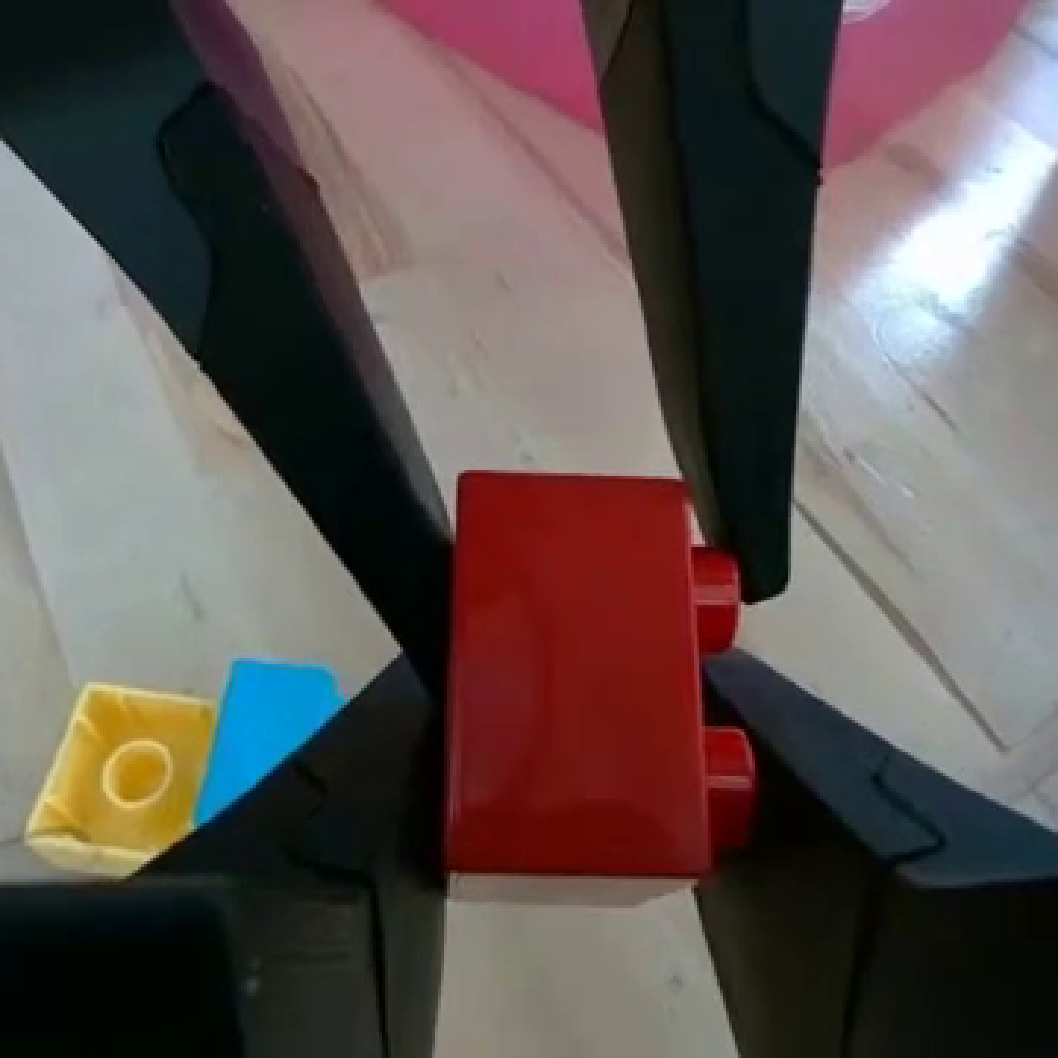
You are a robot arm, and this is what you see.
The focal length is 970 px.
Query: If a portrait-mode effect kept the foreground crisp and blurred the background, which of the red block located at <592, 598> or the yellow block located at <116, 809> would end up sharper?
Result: the red block
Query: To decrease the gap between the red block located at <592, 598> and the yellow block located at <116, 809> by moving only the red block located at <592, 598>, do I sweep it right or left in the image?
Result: left
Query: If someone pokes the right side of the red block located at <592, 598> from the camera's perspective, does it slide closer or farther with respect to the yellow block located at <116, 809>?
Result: closer
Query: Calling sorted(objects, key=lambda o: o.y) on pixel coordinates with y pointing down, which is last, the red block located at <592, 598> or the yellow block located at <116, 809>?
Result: the yellow block
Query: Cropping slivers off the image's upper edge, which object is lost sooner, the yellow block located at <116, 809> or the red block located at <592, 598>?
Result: the red block
